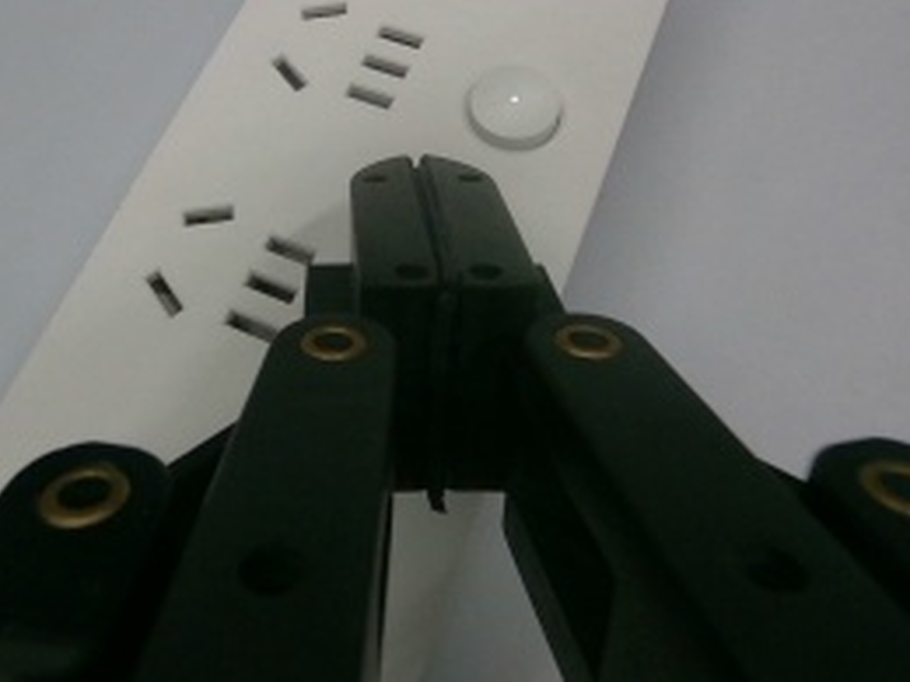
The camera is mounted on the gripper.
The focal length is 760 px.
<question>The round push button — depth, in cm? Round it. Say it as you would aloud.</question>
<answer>twelve centimetres</answer>
